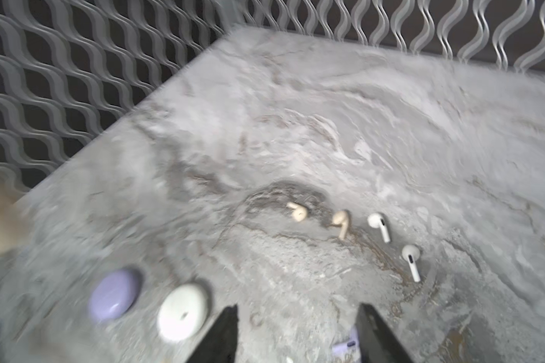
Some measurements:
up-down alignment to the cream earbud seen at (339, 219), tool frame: 8.6 cm down
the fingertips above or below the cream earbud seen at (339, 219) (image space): below
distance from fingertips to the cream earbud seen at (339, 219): 20.2 cm
